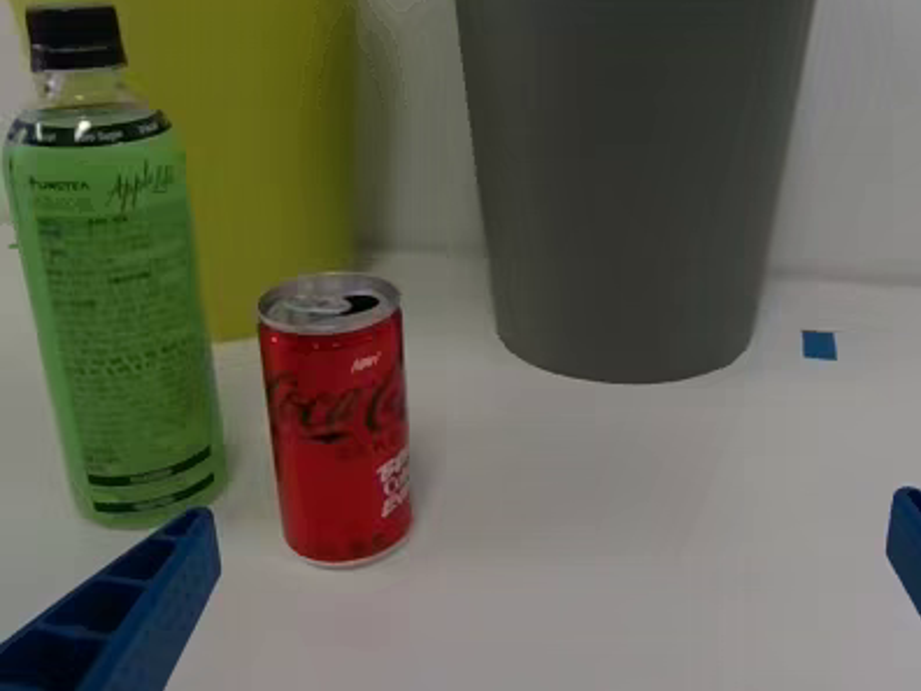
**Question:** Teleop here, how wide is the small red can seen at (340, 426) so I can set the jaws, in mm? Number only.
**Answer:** 52

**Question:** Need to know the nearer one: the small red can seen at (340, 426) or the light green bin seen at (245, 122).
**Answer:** small red can

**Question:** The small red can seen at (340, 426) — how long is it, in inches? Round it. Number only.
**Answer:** 4

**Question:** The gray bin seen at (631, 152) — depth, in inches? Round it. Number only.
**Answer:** 17

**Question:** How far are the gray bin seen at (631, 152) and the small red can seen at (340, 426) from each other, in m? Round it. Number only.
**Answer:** 0.19

